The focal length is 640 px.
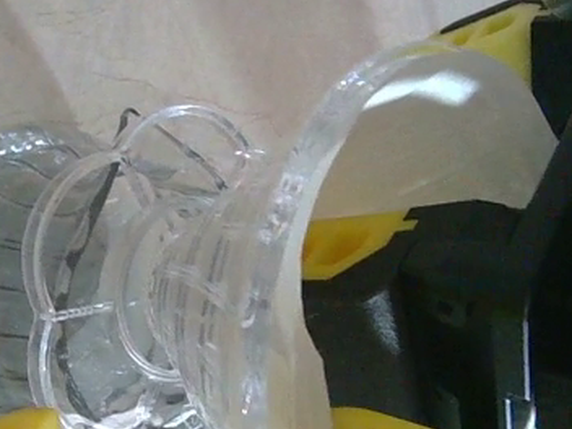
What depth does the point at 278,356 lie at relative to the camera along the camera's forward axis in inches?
3.38

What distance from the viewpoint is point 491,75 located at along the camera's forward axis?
13.1 cm

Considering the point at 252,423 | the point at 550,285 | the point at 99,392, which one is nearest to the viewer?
the point at 252,423

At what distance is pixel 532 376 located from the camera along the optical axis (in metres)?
0.11

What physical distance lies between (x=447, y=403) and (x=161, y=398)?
0.07 meters

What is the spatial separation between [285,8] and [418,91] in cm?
23.8

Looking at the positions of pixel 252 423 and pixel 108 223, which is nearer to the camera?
pixel 252 423

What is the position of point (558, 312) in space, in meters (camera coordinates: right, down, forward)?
(0.044, 0.016, 0.112)

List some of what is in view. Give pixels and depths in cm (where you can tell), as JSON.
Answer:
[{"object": "tilted dripper", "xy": [164, 280]}, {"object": "white filter", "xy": [441, 134], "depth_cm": 12.9}]

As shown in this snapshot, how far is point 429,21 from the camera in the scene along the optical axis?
1.463 feet

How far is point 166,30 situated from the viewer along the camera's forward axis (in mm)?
282

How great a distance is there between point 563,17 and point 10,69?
0.18 meters

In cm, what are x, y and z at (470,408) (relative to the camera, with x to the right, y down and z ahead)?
(3.2, 3.4, 12.0)

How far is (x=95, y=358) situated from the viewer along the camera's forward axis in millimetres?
147

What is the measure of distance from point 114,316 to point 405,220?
0.07 meters

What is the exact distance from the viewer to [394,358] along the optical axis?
0.11m

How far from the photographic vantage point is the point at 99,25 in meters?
0.26

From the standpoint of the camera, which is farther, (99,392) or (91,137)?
(91,137)
